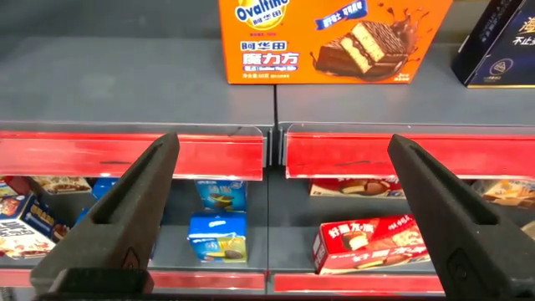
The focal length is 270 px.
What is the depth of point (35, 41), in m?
0.310
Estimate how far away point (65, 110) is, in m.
0.241
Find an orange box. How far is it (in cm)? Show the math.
Location: (334, 38)
Edges: (222, 42), (430, 42)
Apparent size = 430 − 222 = 208 px
Actual size ≈ 17.9 cm
Distance = focal length × actual size / apparent size = 270 × 17.9 / 208 = 23.2 cm
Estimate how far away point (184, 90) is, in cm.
26.1
